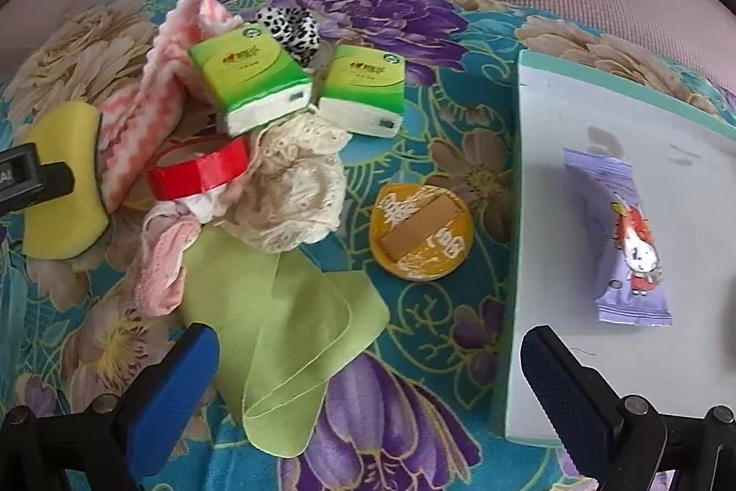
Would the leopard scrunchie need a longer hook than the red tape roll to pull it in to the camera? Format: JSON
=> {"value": "yes"}
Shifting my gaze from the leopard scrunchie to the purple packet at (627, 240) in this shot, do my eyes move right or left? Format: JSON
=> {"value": "right"}
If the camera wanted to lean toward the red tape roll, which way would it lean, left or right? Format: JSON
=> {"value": "left"}
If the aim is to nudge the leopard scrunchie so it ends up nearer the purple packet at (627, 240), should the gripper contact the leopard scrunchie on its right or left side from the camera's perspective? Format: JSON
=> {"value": "left"}
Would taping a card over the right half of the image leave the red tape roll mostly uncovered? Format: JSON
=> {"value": "yes"}
